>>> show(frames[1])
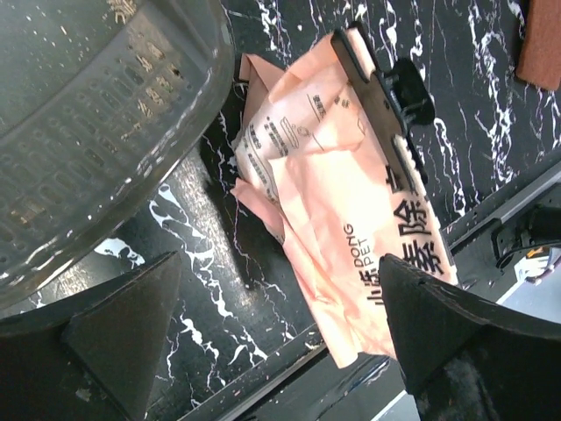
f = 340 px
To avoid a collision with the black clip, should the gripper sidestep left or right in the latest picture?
Left

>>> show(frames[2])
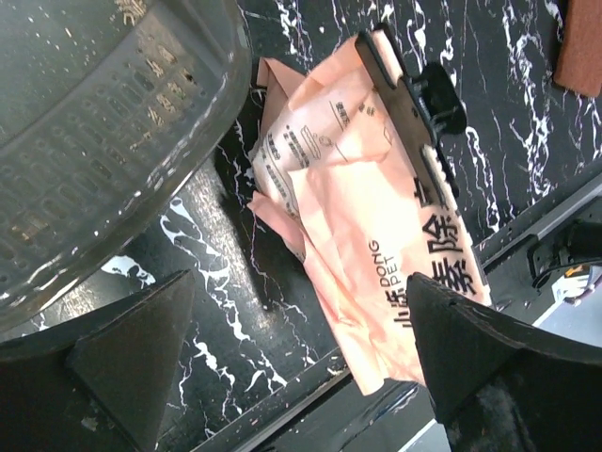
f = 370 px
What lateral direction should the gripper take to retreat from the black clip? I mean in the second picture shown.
Left

